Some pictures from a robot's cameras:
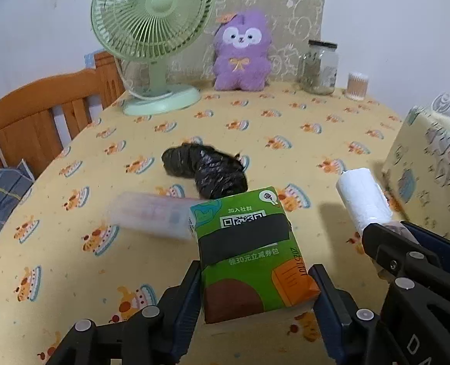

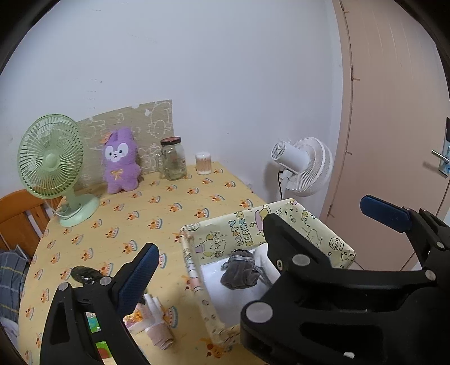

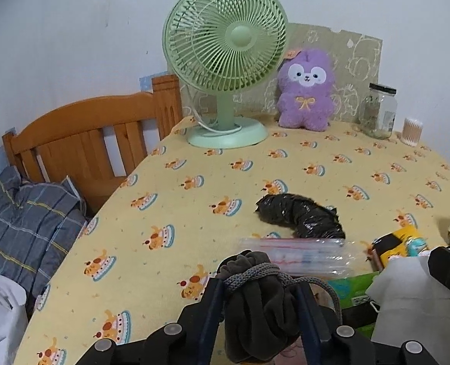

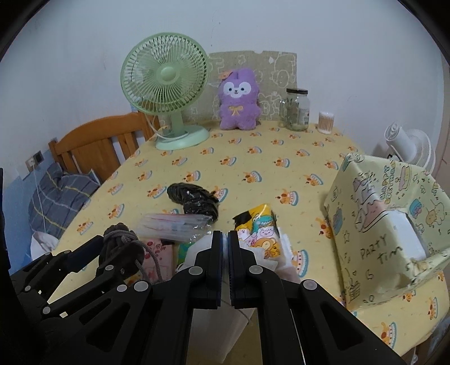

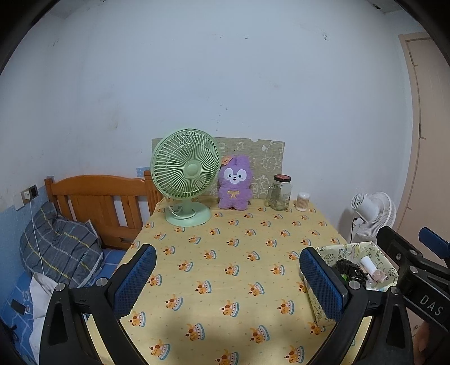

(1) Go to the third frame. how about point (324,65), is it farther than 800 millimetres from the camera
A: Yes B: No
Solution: B: No
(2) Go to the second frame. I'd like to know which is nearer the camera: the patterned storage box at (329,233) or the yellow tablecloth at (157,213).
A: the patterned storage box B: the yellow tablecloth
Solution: A: the patterned storage box
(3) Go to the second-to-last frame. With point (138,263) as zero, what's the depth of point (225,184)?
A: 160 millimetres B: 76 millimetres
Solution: A: 160 millimetres
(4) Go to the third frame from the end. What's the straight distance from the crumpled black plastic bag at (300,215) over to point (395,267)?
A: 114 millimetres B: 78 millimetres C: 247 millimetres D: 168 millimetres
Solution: A: 114 millimetres
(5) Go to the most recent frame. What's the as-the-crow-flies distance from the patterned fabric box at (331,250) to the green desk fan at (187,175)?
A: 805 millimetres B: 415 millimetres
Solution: B: 415 millimetres
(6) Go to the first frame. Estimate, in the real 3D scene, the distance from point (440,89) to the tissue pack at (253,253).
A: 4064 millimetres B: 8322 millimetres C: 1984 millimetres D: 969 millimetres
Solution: D: 969 millimetres
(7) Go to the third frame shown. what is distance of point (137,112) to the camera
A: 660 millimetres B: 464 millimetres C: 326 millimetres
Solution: A: 660 millimetres
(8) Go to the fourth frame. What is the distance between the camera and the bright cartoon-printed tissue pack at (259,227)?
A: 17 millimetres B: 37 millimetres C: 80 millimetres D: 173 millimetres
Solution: D: 173 millimetres
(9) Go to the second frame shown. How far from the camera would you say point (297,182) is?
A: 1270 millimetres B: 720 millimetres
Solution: B: 720 millimetres
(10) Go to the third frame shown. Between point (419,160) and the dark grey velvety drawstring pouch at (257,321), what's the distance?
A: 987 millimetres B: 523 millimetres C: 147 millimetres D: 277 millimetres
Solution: B: 523 millimetres
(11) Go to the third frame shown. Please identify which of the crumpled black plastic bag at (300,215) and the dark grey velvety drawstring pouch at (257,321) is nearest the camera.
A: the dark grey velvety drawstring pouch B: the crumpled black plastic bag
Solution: A: the dark grey velvety drawstring pouch
